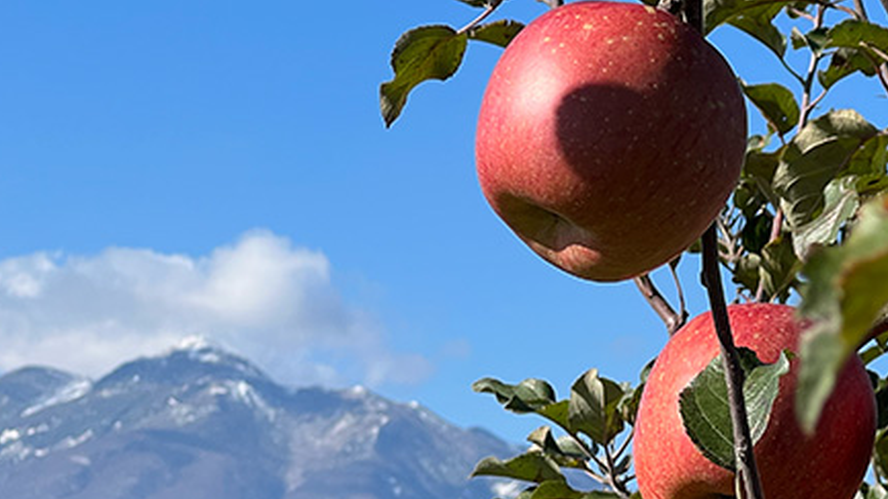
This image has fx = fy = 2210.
Please work out how wide the ripe red apple at (610, 138) is.
Answer: 0.084 m
